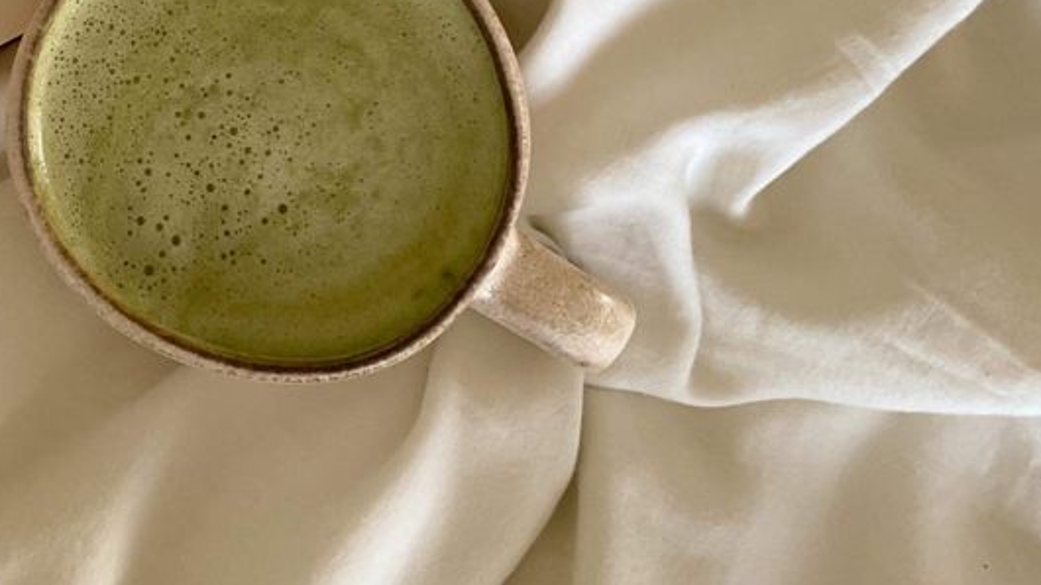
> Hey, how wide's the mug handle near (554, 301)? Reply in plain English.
Around 1.6 centimetres, I'd say.
